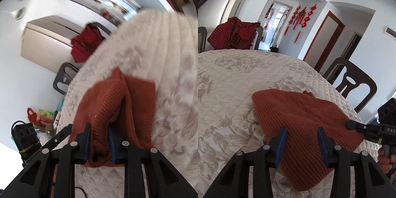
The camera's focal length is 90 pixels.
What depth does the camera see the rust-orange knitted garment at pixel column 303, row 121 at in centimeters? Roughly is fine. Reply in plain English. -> The camera depth at the rust-orange knitted garment at pixel column 303, row 121 is 16 cm.
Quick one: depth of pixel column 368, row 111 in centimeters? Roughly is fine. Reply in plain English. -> Seen from the camera, pixel column 368, row 111 lies at a depth of 116 cm.
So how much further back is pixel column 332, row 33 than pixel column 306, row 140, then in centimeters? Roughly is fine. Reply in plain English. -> Seen from the camera, pixel column 332, row 33 lies further off than pixel column 306, row 140 by about 219 cm.
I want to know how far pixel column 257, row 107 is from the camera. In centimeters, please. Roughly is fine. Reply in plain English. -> The distance between the camera and pixel column 257, row 107 comes out to 17 cm.
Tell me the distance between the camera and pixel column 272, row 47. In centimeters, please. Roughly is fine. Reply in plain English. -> The distance from the camera to pixel column 272, row 47 is 308 cm.
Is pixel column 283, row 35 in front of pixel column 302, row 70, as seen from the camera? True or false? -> False
